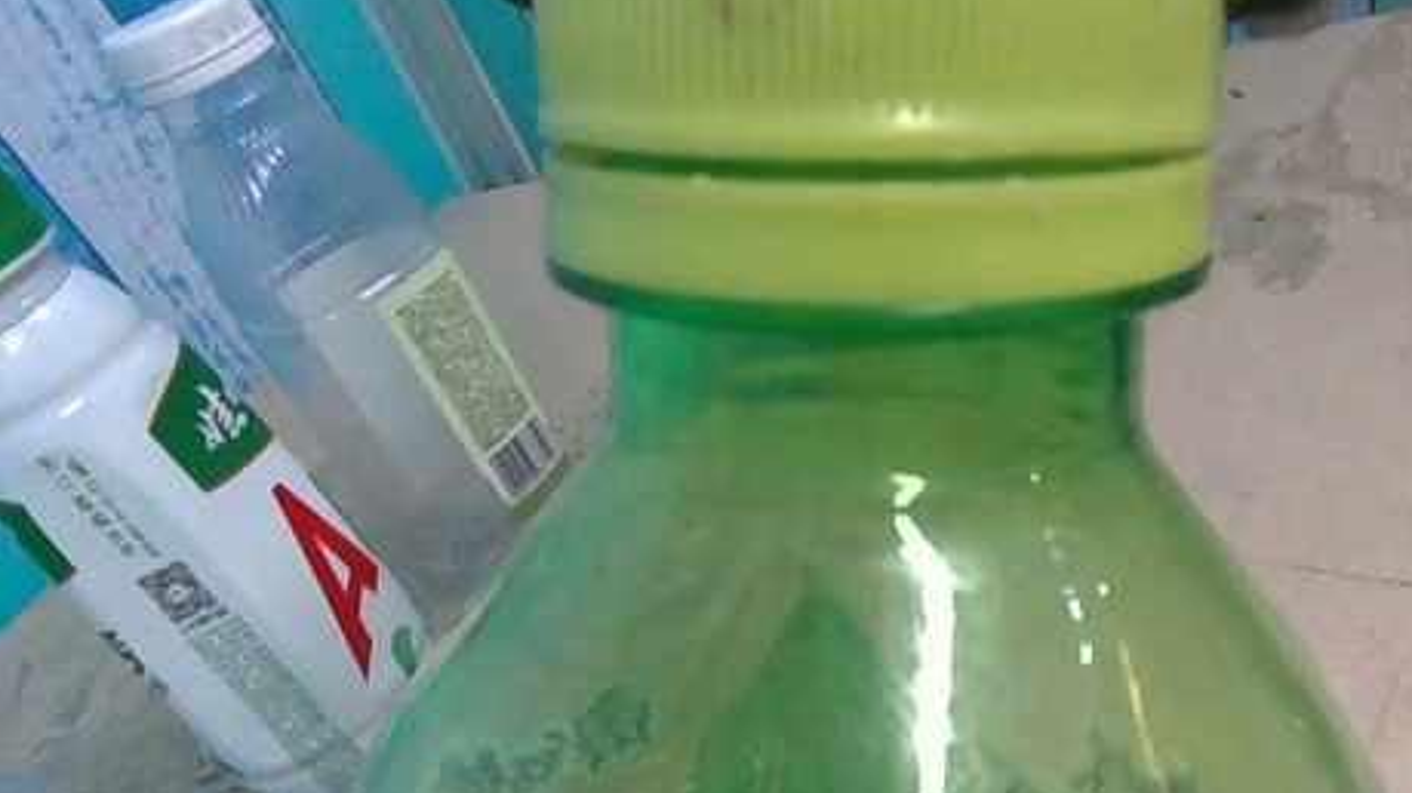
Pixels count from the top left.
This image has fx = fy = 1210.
<question>If a caption for this image read 'the white bottle at pixel (x=133, y=474) is on the right, the yellow-green cap at pixel (x=865, y=66) is on the left', would the caption contain an error?</question>
<answer>yes</answer>
<question>Leaving out the nearer of the yellow-green cap at pixel (x=865, y=66) and the white bottle at pixel (x=133, y=474) to the camera, is the yellow-green cap at pixel (x=865, y=66) the one left?</question>
<answer>no</answer>
<question>Rotate the picture so its left edge becomes the top. Is the yellow-green cap at pixel (x=865, y=66) now above or below the white bottle at pixel (x=133, y=474)?</question>
<answer>below</answer>
<question>If both were the same real size, which would look bigger in the photo: the white cap at pixel (x=167, y=56) or the yellow-green cap at pixel (x=865, y=66)?</question>
<answer>the yellow-green cap</answer>
<question>Measuring in pixels up from the bottom edge of the photo, is the white cap at pixel (x=167, y=56) at a greater height than the white bottle at pixel (x=133, y=474)?</question>
<answer>yes</answer>
